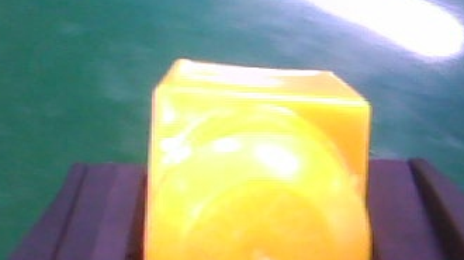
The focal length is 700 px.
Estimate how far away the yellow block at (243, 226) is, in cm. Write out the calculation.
True size ≈ 3.0 cm
Edges: (145, 222), (370, 232)
Apparent size = √((370 − 145)² + (232 − 222)²) = 225 px
Depth = focal length × true size / apparent size = 700 × 3.0 / 225 = 9.3 cm
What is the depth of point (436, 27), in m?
0.390
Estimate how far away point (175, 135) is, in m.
0.104
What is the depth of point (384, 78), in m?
0.372
